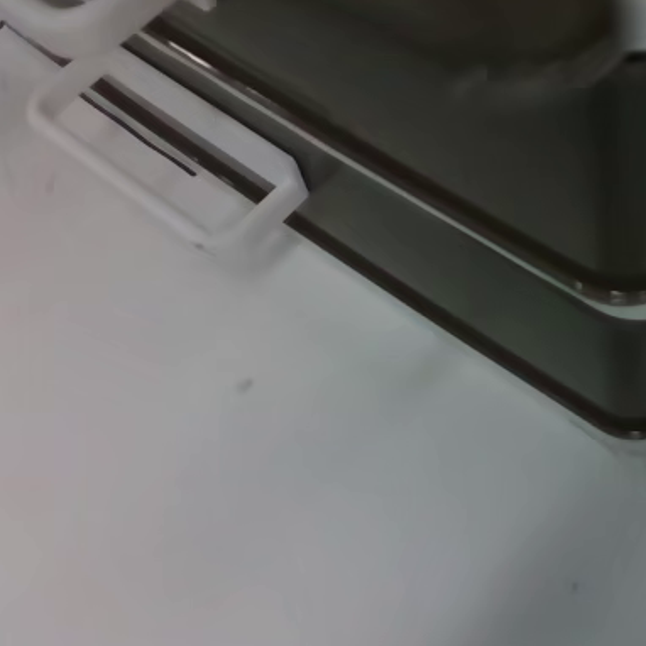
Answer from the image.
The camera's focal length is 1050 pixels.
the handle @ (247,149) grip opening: 38 millimetres
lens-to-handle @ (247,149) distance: 310 millimetres
